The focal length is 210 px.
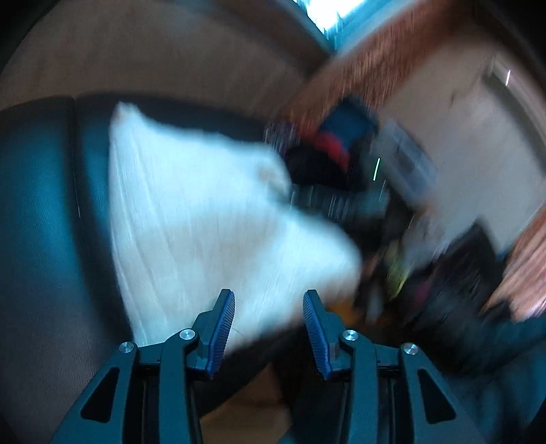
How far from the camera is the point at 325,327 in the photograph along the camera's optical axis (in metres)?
0.083

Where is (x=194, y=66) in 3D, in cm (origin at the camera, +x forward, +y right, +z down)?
(49.7, -24.6, -54.7)

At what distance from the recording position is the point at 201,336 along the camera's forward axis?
0.252ft

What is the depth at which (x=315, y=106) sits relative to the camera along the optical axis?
34.02 inches

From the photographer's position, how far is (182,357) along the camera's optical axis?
0.062m

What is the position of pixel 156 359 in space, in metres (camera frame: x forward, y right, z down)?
(0.062, -0.044, 0.049)

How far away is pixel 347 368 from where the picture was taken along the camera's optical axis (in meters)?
0.062

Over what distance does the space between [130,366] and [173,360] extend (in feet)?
0.058

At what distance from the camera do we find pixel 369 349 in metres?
0.065

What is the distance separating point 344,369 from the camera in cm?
6.2

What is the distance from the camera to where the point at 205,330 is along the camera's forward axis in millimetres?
81

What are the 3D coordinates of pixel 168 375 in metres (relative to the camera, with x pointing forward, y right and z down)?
(0.052, -0.033, 0.047)

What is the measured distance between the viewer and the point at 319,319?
9.0cm
